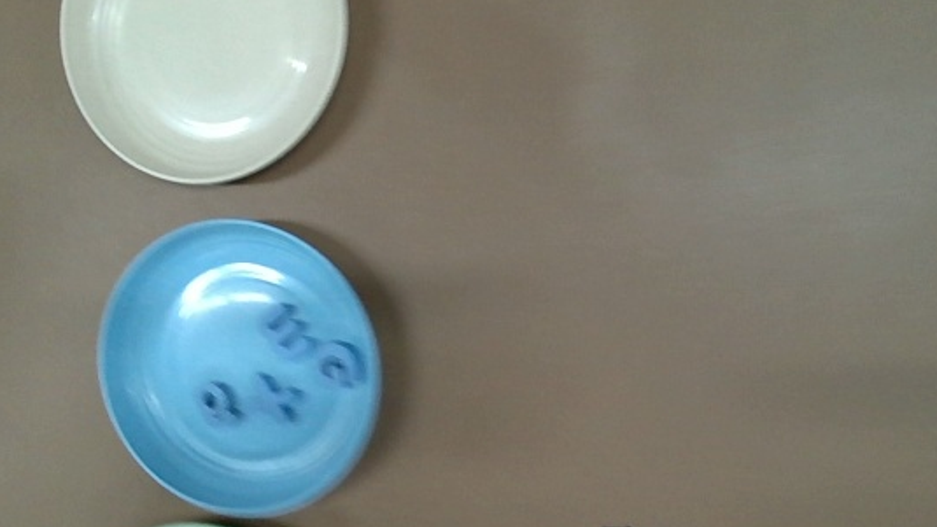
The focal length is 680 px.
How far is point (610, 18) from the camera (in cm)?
40.6
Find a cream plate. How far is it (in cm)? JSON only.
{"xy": [205, 11], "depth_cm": 44.9}
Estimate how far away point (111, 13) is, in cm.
45.6
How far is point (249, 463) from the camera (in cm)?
46.6
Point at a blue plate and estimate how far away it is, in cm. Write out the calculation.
Location: (240, 373)
Edges: (172, 233), (307, 503)
Size in pixels = √((307 - 172)² + (503 - 233)²) = 302 px
Real size ≈ 19.9 cm
Depth = focal length × real size / size in pixels = 680 × 19.9 / 302 = 44.8 cm
